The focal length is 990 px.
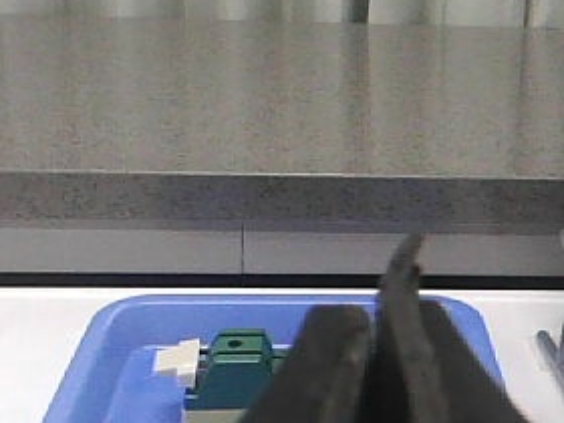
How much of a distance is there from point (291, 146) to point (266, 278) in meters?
0.110

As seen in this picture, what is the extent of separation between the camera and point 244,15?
118.5 centimetres

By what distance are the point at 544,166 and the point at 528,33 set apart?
0.464 metres

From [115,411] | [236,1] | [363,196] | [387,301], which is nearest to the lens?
[387,301]

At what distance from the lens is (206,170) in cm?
75.4

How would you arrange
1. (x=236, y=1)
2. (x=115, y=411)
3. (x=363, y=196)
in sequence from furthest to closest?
1. (x=236, y=1)
2. (x=363, y=196)
3. (x=115, y=411)

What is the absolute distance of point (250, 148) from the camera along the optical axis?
801 mm

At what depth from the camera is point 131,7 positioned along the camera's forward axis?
1.186 metres

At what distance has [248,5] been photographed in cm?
117.8

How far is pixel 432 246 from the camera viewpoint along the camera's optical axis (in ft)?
2.496

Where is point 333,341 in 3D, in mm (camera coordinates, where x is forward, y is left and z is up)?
(101, -5, -13)

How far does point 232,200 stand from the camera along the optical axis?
0.757 metres

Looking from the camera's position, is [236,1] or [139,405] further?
[236,1]

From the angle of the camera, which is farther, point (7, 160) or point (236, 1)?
point (236, 1)

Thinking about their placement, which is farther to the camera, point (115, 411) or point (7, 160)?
point (7, 160)

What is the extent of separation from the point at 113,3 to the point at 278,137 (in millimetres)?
454

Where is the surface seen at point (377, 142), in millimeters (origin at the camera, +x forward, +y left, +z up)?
(816, -79, 57)

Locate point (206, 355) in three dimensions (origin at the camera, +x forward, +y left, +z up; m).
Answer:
(0.608, 0.044, -0.085)

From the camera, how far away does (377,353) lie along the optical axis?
0.105 metres

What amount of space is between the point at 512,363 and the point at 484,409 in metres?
0.604

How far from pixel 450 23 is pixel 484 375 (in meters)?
1.105

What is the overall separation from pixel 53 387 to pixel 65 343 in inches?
2.11

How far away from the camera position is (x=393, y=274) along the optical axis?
0.126 m
